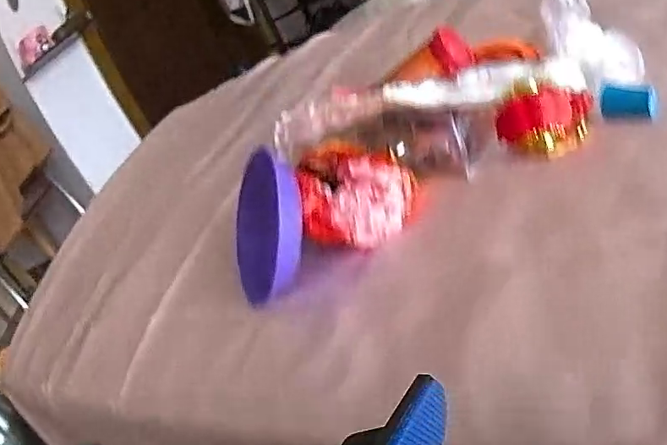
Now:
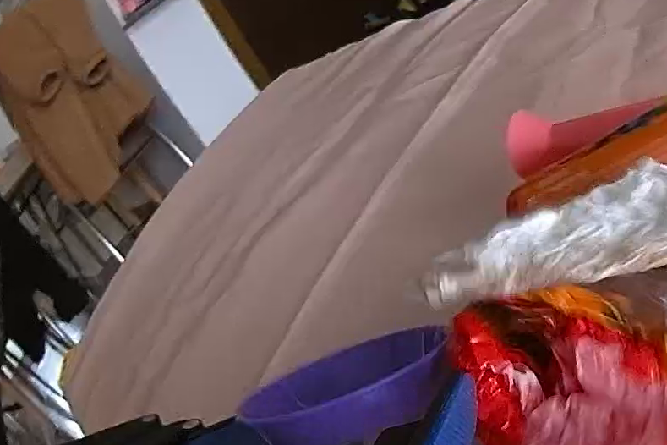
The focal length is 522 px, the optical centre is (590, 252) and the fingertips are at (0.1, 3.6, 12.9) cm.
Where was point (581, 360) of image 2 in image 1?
[345, 168]
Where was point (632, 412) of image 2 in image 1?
[380, 182]
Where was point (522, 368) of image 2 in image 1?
[324, 187]
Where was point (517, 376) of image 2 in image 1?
[323, 188]
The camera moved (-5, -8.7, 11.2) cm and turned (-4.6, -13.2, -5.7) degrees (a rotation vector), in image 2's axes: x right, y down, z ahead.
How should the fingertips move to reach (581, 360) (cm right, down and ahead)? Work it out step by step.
Same point in image 1: (345, 168)
Lens distortion: large, but it mostly cancels out here
Without the rotation = (345, 168) rotated by (4.6, 13.2, 5.7) degrees = (487, 115)
Parallax in y = 115 - 360 = -245 px
Pixels from centre = 115 - 252 = -137 px
Depth = (focal length * move down - pixels from centre * move ahead) / parallax = (522 * (-8.7) - (-137) * 11.2) / (-245) = (-4541.4 - (-1534.4)) / (-245) = -3007 / (-245) = 12.3 cm
Right of the camera = (x - centre x) * depth / focal length = (581 - 590) * 12.3 / 522 = -0.2 cm
Down from the camera = (y - centre y) * depth / focal length = (360 - 252) * 12.3 / 522 = 2.5 cm
From the fingertips = (right, down, depth) - fingertips = (-0.2, 2.5, 12.3) - (0.1, 3.6, 12.9) = (-0.3, -1.1, -0.6) cm
Is that point where the fingertips would close? maybe
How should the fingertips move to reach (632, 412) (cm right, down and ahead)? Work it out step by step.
Same point in image 1: (380, 182)
Lens distortion: large, but it mostly cancels out here
Without the rotation = (380, 182) rotated by (4.6, 13.2, 5.7) degrees = (517, 130)
Parallax in y = 130 - 412 = -282 px
Pixels from centre = 130 - 252 = -122 px
Depth = (focal length * move down - pixels from centre * move ahead) / parallax = (522 * (-8.7) - (-122) * 11.2) / (-282) = (-4541.4 - (-1366.4)) / (-282) = -3175 / (-282) = 11.3 cm
Right of the camera ~ 0.9 cm
Down from the camera ~ 3.6 cm
From the fingertips = (right, down, depth) - fingertips = (0.9, 3.6, 11.3) - (0.1, 3.6, 12.9) = (0.8, 0.0, -1.6) cm
Is that point where the fingertips would close? yes
